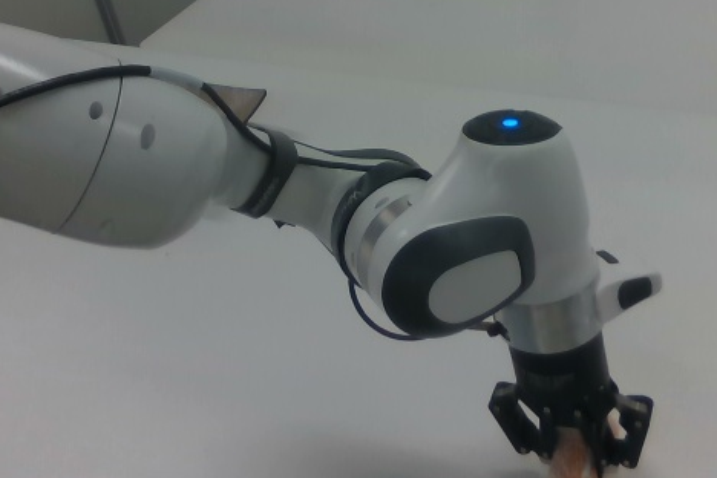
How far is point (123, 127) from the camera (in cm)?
50.7
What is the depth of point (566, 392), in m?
0.717
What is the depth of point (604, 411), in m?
0.742
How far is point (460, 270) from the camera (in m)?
0.616
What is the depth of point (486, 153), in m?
0.635
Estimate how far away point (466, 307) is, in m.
0.629
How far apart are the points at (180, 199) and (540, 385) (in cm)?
34.8
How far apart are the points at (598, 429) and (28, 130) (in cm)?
53.0
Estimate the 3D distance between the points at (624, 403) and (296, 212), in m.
0.305
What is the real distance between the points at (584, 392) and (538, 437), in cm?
10.4
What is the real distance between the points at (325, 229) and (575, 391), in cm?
23.0
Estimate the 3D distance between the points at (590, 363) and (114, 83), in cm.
42.3
